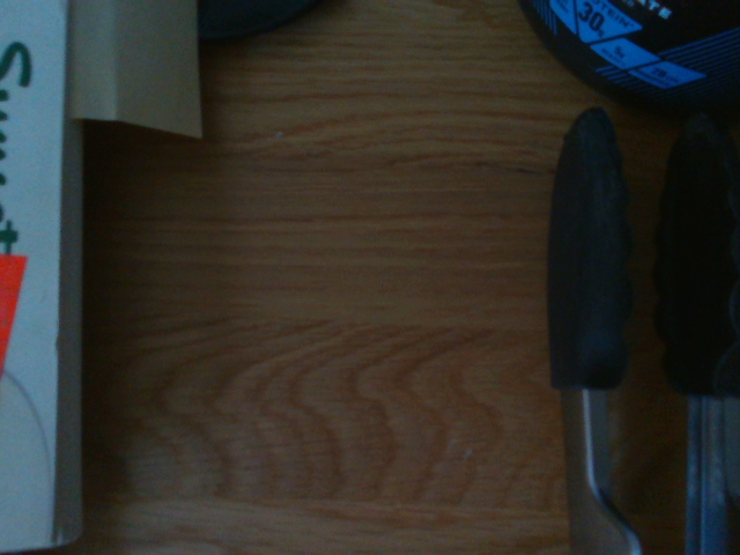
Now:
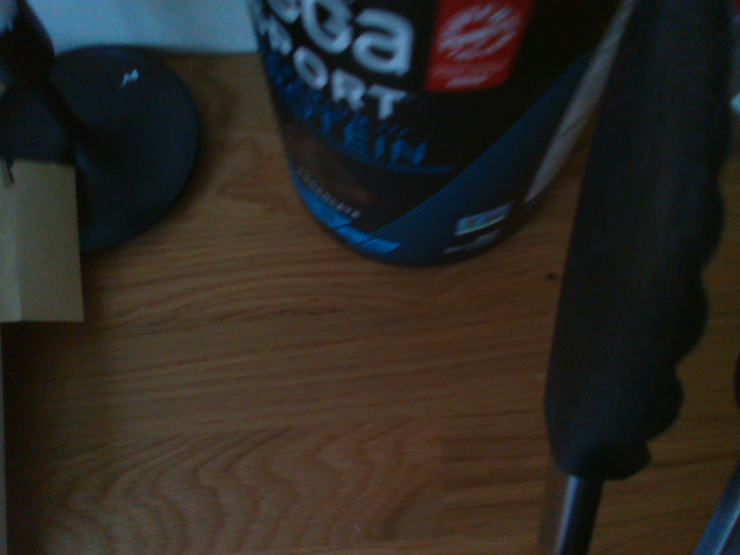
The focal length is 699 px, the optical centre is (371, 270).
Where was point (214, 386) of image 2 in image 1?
[379, 258]
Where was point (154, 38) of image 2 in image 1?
out of view
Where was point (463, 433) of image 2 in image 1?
hidden
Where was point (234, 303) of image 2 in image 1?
[411, 144]
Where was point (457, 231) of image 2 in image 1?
out of view
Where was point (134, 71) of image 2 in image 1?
out of view
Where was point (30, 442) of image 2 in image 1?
[111, 308]
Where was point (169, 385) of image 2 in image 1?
[315, 249]
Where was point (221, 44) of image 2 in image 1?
out of view
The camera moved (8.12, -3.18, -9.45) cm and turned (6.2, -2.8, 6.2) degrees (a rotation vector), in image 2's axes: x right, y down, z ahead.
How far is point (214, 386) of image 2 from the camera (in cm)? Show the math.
Same point in image 1: (379, 258)
Lens distortion: small
Without the rotation = (379, 258) rotated by (-6.2, 2.8, -6.2) degrees = (416, 331)
Shift in x = 416 - 214 = 202 px
Pixels from centre = 416 - 371 = 45 px
Depth = (focal length * move right - pixels from centre * move ahead) / shift = (699 * 8.12 - 45 * (-9.45)) / 202 = (5675.88 - (-425.25)) / 202 = 6101.13 / 202 = 30.2 cm
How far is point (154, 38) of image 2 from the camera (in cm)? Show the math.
Same point in image 1: out of view, so can't triangulate
Estimated depth: about 34.7 cm
